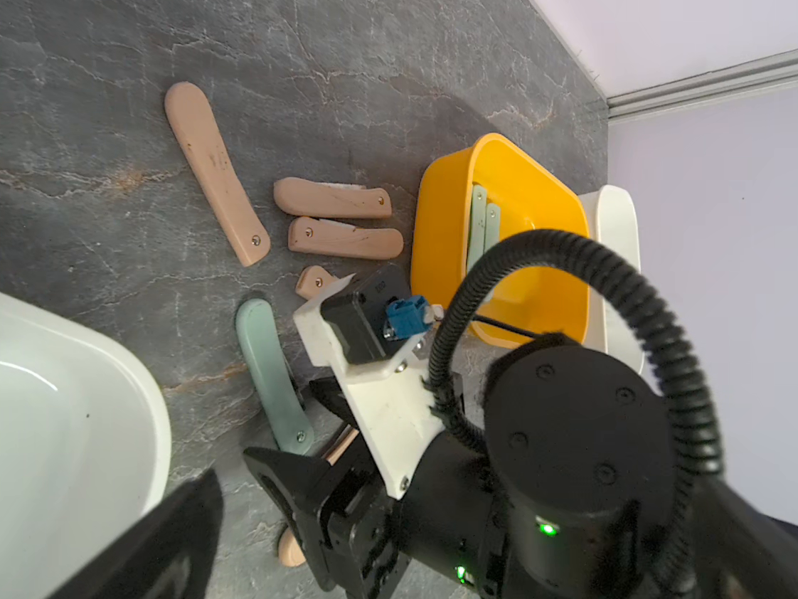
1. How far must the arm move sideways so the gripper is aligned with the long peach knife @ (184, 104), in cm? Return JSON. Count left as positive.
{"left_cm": 13.6}
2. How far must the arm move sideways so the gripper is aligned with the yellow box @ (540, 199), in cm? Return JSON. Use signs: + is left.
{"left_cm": -10.9}
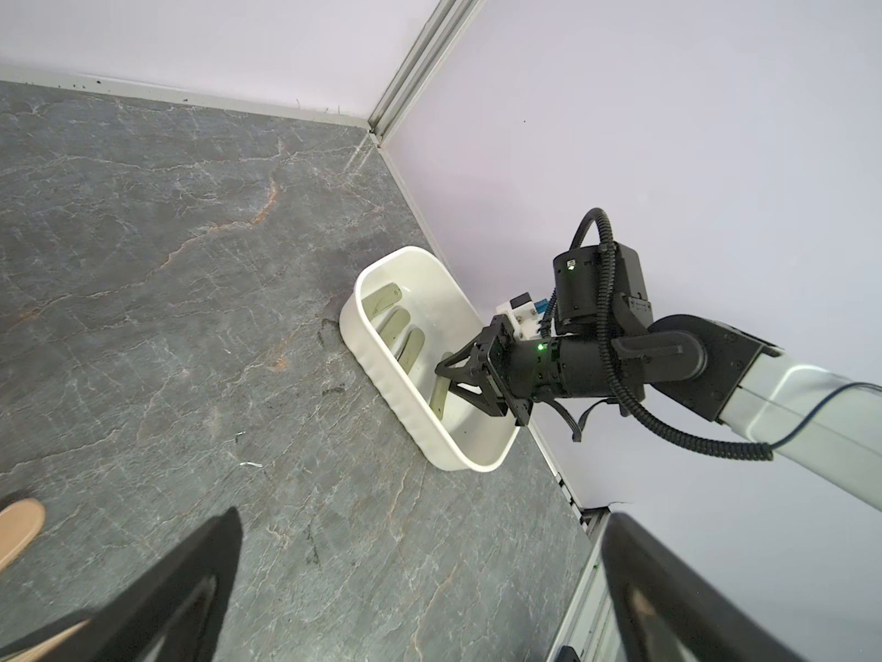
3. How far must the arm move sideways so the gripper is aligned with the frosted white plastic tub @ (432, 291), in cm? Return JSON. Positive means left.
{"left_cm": -3.0}
